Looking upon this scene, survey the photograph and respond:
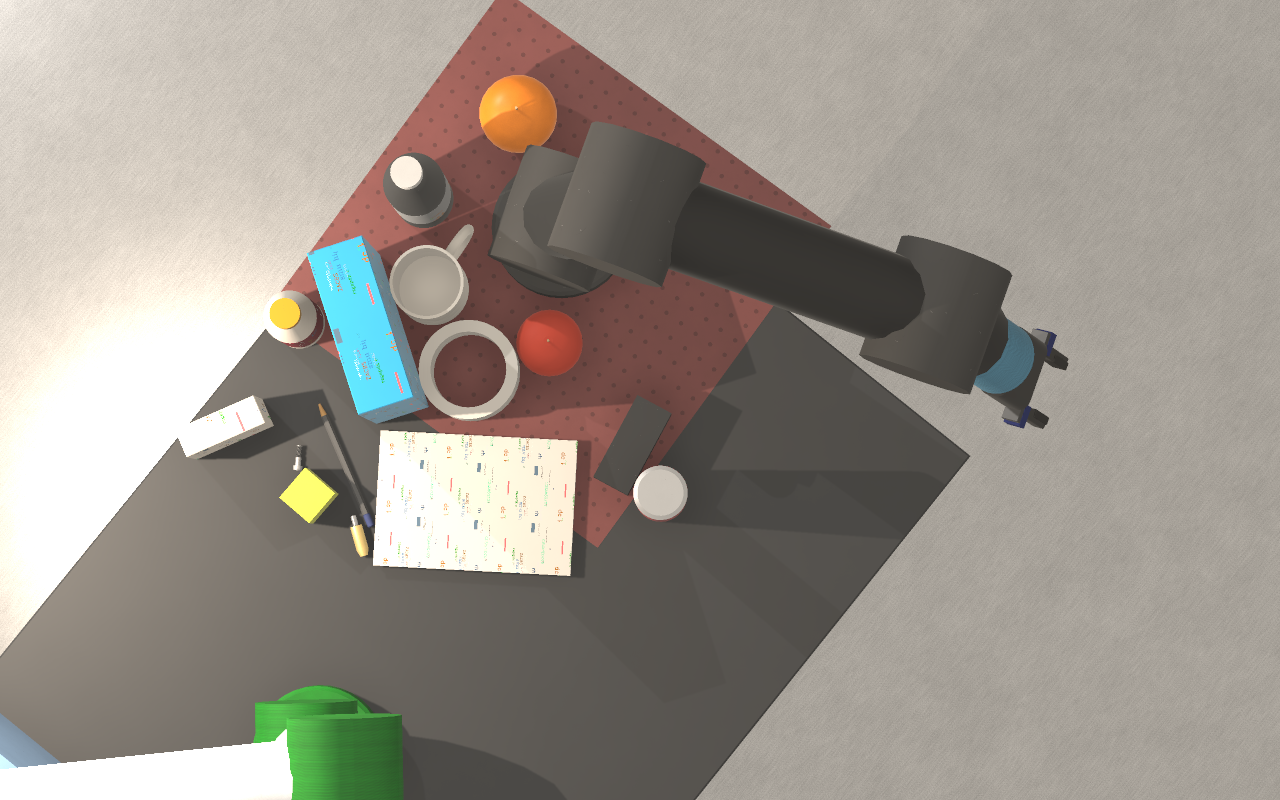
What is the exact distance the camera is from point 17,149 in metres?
4.282

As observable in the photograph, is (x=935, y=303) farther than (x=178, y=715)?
No

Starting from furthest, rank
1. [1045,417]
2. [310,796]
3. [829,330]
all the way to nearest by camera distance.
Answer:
[829,330] > [1045,417] > [310,796]

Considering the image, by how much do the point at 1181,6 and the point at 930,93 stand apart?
346 mm

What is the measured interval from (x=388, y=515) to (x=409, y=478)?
0.141ft

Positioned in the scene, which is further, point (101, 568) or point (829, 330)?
point (829, 330)

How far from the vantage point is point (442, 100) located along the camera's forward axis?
3.352 metres

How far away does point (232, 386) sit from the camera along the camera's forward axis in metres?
3.340

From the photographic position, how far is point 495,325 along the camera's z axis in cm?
334.0

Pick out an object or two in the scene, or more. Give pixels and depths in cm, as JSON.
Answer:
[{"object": "bottle", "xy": [294, 319], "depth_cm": 320.9}, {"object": "mug", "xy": [432, 281], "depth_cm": 333.9}]

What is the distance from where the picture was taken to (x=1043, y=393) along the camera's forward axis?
13.959 feet

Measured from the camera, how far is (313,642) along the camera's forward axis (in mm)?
3326

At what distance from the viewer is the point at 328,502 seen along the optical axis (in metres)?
3.307

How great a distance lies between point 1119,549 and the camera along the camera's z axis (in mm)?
4244

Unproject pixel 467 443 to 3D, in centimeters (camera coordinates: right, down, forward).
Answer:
(-17.4, 4.4, 332.4)

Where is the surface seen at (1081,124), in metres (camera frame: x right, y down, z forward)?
(0.574, -0.358, 4.272)

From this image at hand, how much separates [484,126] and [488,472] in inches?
13.72

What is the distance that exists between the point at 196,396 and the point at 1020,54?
116.0 centimetres
